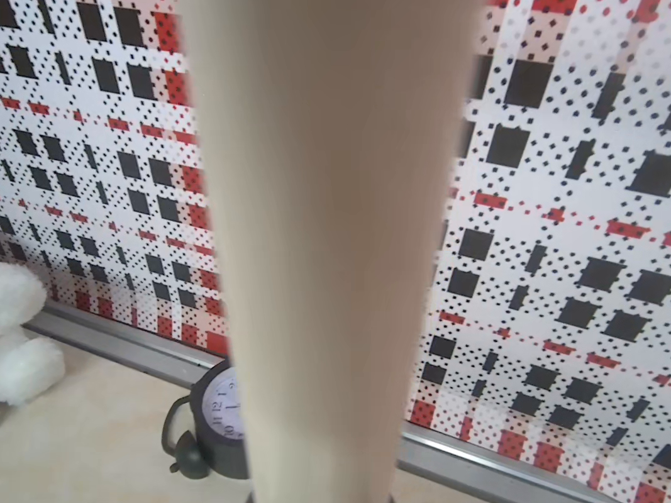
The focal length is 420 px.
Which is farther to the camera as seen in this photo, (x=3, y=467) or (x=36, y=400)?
(x=36, y=400)

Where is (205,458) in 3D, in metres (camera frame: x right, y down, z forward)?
(-0.103, 0.153, 0.320)

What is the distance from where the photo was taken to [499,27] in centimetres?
23.2

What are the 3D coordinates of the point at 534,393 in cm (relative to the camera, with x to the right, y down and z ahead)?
(16.5, 11.2, 35.6)

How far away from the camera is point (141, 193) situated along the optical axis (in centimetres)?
37.3

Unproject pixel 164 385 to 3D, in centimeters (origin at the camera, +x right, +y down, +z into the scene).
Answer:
(-16.1, 11.7, 38.2)

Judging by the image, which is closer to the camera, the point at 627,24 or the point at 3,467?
the point at 627,24

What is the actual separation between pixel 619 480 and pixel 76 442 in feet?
1.486

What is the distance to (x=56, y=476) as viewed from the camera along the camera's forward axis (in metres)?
0.306

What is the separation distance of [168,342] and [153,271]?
0.076 meters

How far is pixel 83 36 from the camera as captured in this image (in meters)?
0.306

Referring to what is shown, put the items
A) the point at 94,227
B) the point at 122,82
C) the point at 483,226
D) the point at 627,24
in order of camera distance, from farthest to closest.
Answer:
the point at 94,227, the point at 122,82, the point at 483,226, the point at 627,24

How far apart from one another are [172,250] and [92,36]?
0.569 feet

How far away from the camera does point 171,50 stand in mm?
293

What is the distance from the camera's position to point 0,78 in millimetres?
349

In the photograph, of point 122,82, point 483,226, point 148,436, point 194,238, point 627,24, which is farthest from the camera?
point 194,238

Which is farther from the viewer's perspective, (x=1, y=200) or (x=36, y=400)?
(x=1, y=200)

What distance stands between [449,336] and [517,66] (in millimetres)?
194

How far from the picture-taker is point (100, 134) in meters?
0.351

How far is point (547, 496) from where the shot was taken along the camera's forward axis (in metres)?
0.344

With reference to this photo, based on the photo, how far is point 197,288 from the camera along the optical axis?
42.2 cm

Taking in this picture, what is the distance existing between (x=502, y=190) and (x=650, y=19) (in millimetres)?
100

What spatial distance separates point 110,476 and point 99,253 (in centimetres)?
21.7
